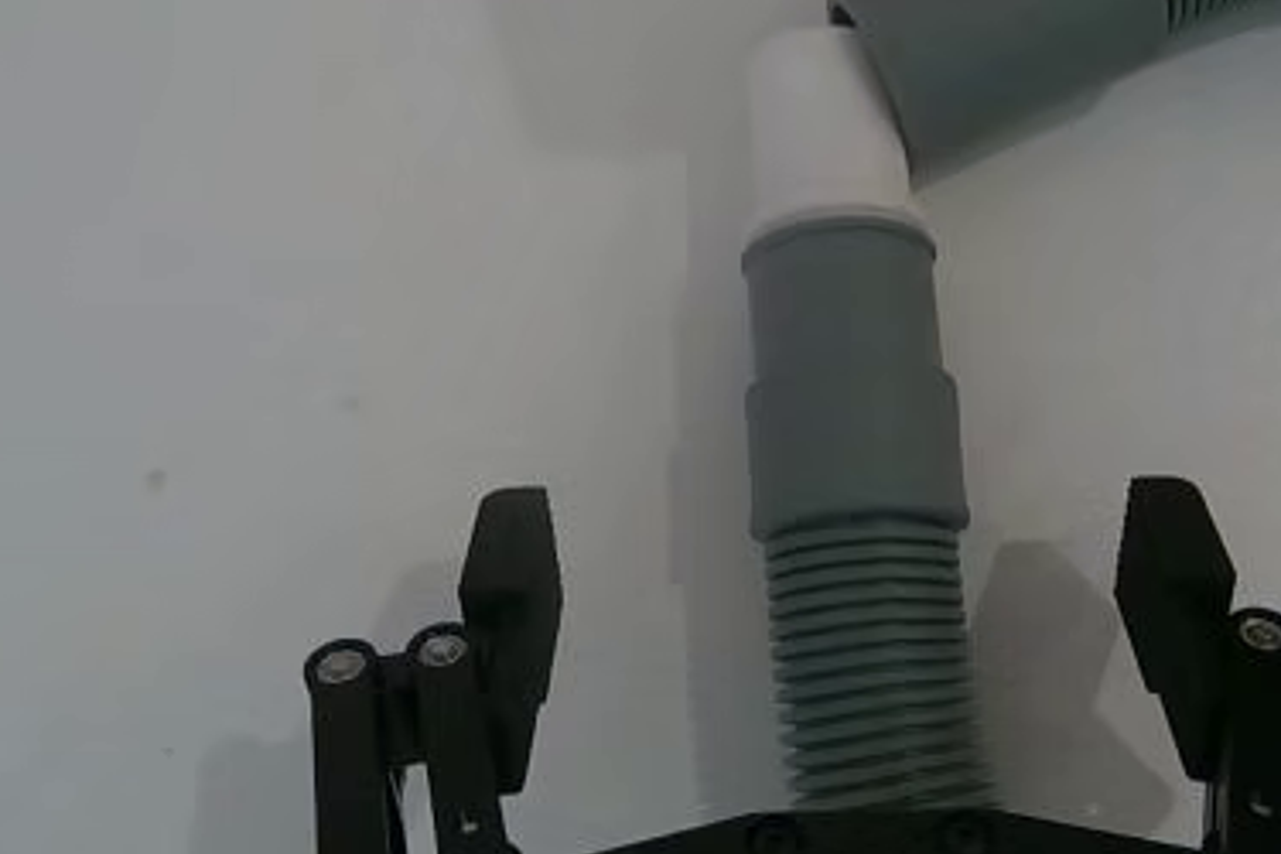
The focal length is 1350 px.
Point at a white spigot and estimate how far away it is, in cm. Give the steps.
Location: (828, 121)
Endpoints: (748, 139), (894, 121)
Apparent size = sqrt((894 - 748)^2 + (139 - 121)^2) = 147 px
Real size ≈ 1.6 cm
Distance from the camera = focal length * real size / apparent size = 1350 * 1.6 / 147 = 14.7 cm
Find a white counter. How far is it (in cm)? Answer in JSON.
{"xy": [117, 59], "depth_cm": 15.5}
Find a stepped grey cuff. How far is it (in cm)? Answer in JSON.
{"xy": [848, 370], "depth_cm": 12.8}
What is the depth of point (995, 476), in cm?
14.8
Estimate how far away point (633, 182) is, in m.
0.156
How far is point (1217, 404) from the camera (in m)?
0.154
